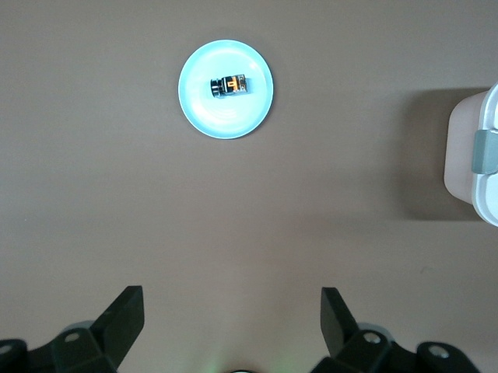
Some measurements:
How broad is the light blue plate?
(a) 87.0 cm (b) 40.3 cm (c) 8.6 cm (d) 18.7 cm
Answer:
d
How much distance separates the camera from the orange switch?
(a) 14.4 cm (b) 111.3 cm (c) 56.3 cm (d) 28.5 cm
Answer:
c
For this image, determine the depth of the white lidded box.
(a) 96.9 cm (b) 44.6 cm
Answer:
b
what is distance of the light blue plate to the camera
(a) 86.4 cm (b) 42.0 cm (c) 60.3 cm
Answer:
c
